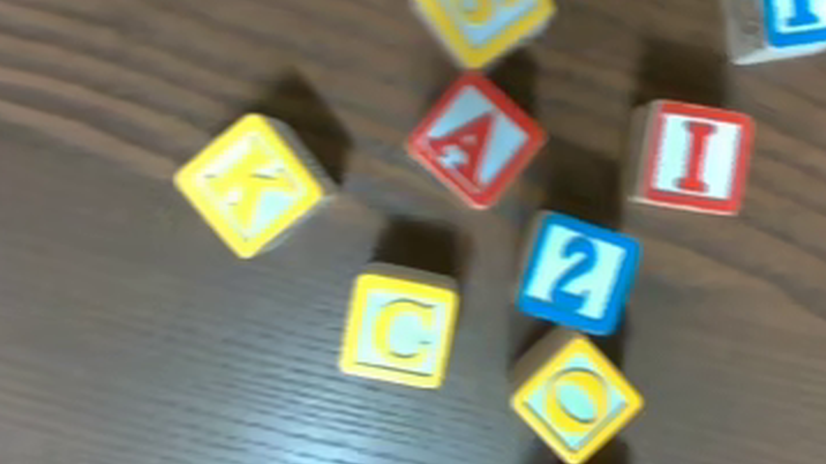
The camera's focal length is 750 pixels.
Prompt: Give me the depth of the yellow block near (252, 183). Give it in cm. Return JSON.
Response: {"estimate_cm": 20.8}

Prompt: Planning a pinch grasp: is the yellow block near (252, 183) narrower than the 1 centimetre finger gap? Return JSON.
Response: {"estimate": false}

